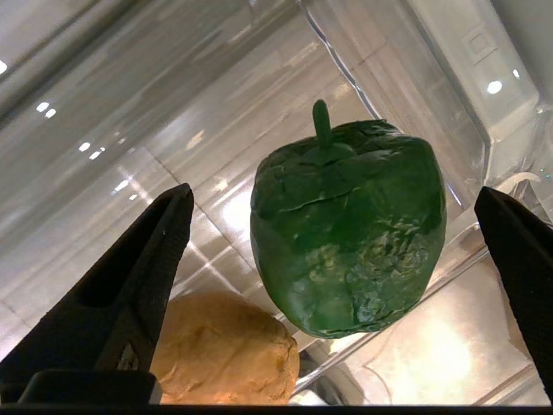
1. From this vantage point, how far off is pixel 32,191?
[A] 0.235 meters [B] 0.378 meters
A
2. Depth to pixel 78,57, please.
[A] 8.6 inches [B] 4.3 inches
A
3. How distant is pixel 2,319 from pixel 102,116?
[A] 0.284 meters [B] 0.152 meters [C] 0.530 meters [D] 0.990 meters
B
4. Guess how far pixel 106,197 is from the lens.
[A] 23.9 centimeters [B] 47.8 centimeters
A
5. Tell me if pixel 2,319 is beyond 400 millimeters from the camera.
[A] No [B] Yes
A
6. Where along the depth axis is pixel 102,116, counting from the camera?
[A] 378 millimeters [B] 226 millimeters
B
